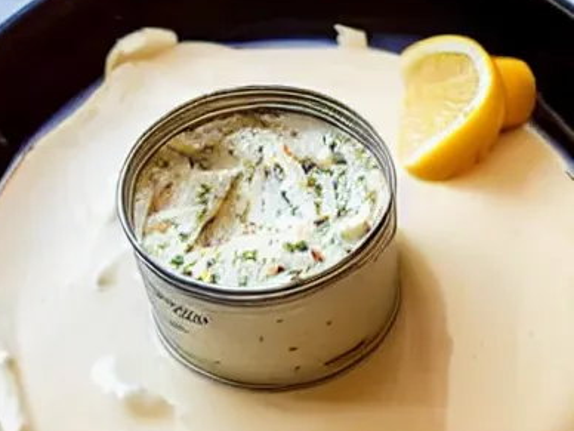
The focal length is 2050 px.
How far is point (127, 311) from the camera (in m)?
0.648
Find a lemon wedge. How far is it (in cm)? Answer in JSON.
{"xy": [448, 105], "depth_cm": 66.6}
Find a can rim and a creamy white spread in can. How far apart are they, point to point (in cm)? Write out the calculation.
Can rim: at (256, 102), depth ≈ 63.0 cm
Creamy white spread in can: at (258, 199), depth ≈ 61.4 cm
Difference in the image plane ≈ 3.0 cm
Depth difference = 63.0 − 61.4 = 1.6 cm
Straight-line distance = √(difference in the image plane² + depth difference²) = √(3.0² + 1.6²) = 3.4 cm
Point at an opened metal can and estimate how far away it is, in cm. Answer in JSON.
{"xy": [283, 311], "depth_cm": 59.0}
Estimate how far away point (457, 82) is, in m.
0.668
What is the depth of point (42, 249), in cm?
66.5
